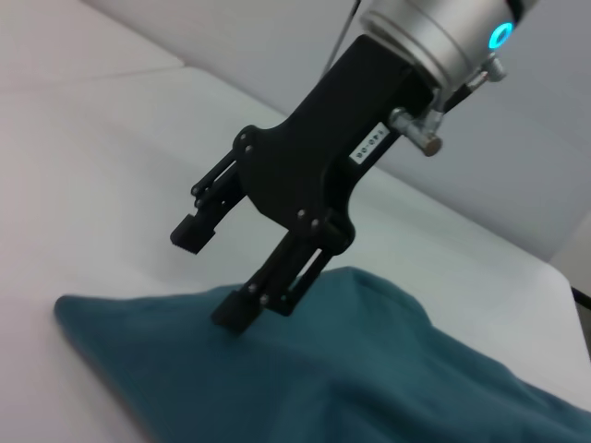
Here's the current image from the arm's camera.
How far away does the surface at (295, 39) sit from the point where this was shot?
The surface at (295, 39) sits about 73.5 cm away.
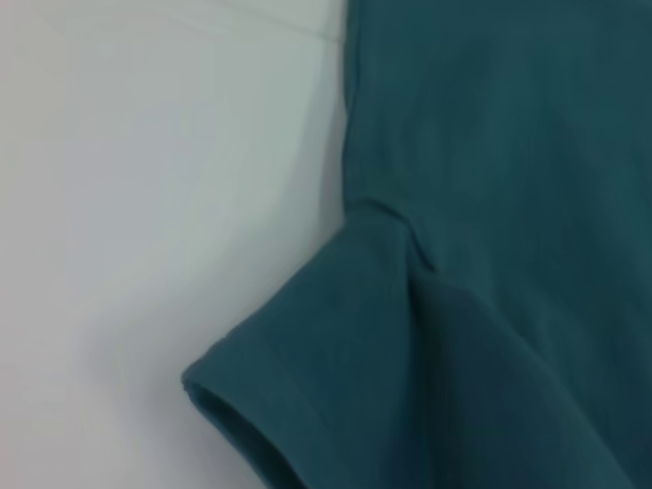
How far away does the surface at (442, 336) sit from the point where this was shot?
The surface at (442, 336) sits about 24.7 cm away.
